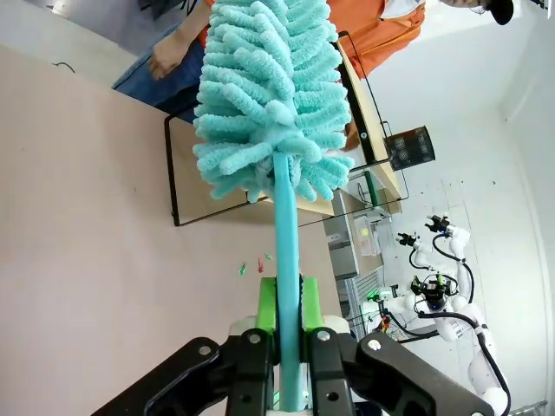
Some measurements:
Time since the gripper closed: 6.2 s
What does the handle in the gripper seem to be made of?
It seems to be made of plastic.
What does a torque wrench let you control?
How tightly a fastener is turned
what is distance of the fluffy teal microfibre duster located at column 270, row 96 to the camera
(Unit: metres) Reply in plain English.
From where the picture was taken, the fluffy teal microfibre duster located at column 270, row 96 is about 0.14 metres away.
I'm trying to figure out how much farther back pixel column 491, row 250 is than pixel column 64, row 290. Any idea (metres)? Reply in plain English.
How much farther pixel column 491, row 250 is than pixel column 64, row 290 from the camera: 2.76 metres.
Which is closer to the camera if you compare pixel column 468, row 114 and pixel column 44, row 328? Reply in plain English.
Pixel column 468, row 114 and pixel column 44, row 328 differ in depth, and the closer of them is pixel column 44, row 328.
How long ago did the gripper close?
The gripper closed 6.2 seconds ago.
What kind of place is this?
A robotics lab or workshop
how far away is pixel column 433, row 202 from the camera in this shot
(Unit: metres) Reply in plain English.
The image puts pixel column 433, row 202 at a depth of 3.41 metres.
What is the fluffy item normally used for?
Dusting surfaces
